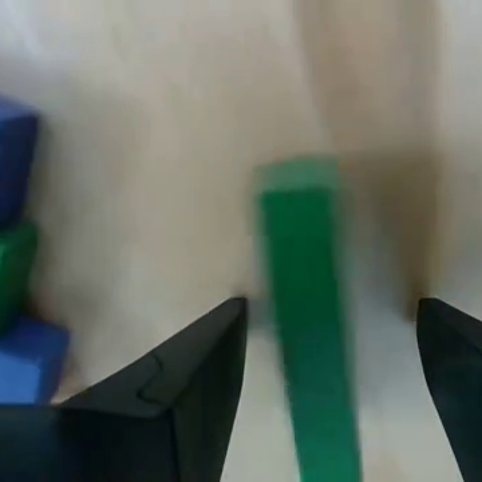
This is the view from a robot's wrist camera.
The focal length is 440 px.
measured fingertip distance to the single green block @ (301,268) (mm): 24
